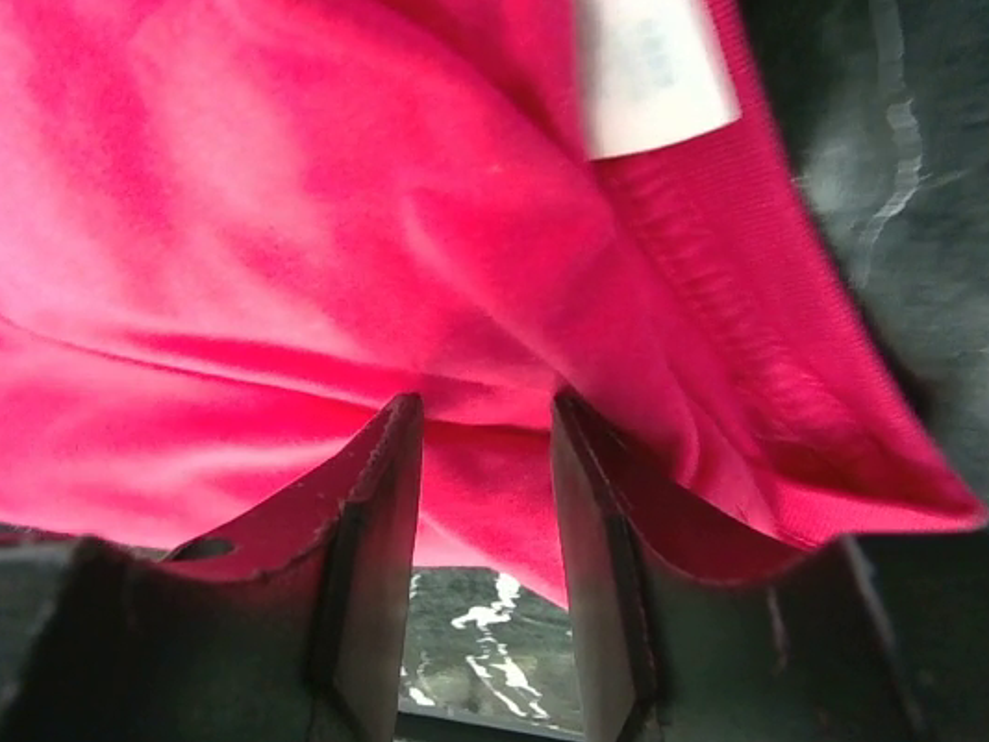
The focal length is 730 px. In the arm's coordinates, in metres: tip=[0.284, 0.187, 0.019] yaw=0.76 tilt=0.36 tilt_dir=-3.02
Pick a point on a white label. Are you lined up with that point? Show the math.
White label: pixel (650, 49)
Spot straight below the gripper: (482, 413)
Gap right in the picture ≈ 0.024 m
Gap up in the picture ≈ 0.073 m
Picture right, in the arm's axes = (cos(yaw), sin(yaw)) = (cos(0.76), sin(0.76)) = (0.725, 0.689)
Picture up, in the arm's axes = (-sin(yaw), cos(yaw)) = (-0.689, 0.725)
Move = gap right × picture right + gap up × picture up = 0.024 × (0.725, 0.689) + 0.073 × (-0.689, 0.725) = (-0.033, 0.069) m
Target = tip + move = (0.284, 0.187) + (-0.033, 0.069) = (0.251, 0.256) m
Length of the move = √((-0.033)² + 0.069²) = 0.076 m
Lined up (within 0.02 m)? 0.076 ≥ 0.02, so no
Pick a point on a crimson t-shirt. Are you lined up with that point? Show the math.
Crimson t-shirt: pixel (262, 145)
Spot straight below the gripper: (482, 413)
Gap right in the picture ≈ -0.035 m
Gap up in the picture ≈ 0.057 m
Picture right, in the arm's axes = (cos(yaw), sin(yaw)) = (cos(0.76), sin(0.76)) = (0.725, 0.689)
Picture up, in the arm's axes = (-sin(yaw), cos(yaw)) = (-0.689, 0.725)
Move = gap right × picture right + gap up × picture up = -0.035 × (0.725, 0.689) + 0.057 × (-0.689, 0.725) = (-0.065, 0.017) m
Target = tip + move = (0.284, 0.187) + (-0.065, 0.017) = (0.219, 0.204) m
Length of the move = √((-0.065)² + 0.017²) = 0.067 m
Lined up (within 0.02 m)? 0.067 ≥ 0.02, so no
